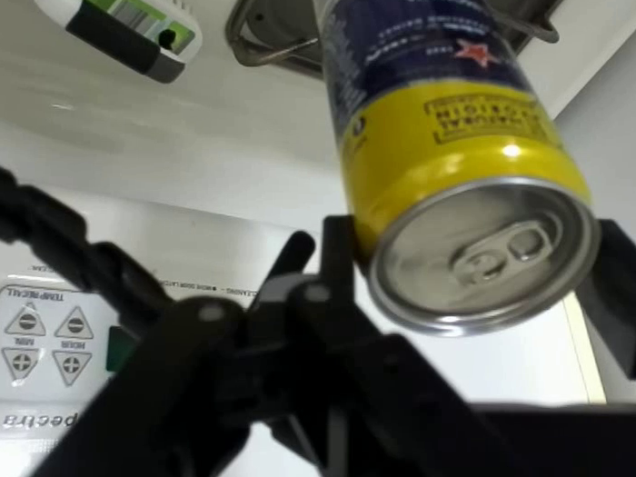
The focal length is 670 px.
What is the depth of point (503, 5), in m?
0.470
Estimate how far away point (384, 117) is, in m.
0.150
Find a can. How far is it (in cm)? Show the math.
Location: (431, 30)
Opposite edges: (337, 148), (535, 93)
Size in pixels = sqrt((535 - 337)**2 + (148 - 93)**2) = 205 px
Physical size ~ 4.8 cm
Distance from the camera = focal length * physical size / size in pixels = 670 * 4.8 / 205 = 15.7 cm
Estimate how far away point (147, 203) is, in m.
0.364
